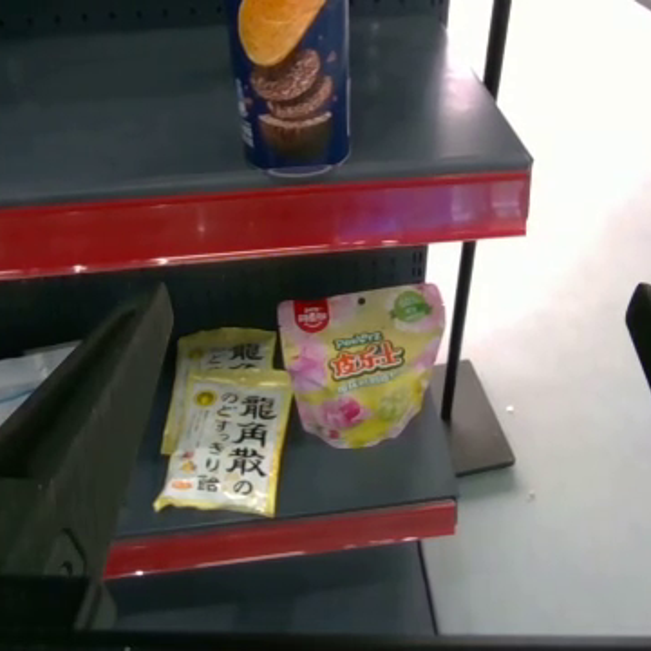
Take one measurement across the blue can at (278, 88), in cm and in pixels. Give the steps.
Real size ≈ 6.2 cm
Opposite edges: (237, 88), (349, 88)
Size in the image = 349 − 237 = 112 px
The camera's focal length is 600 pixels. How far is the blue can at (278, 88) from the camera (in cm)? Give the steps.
Depth = focal length × real size ÷ size in the image = 600 × 6.2 ÷ 112 = 33.2 cm
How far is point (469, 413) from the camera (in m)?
1.352
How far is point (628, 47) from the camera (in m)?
2.678
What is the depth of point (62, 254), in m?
0.349
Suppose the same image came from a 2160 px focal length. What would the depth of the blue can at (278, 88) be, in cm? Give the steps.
Depth = focal length × real size ÷ size in the image = 2160 × 6.2 ÷ 112 = 119.6 cm
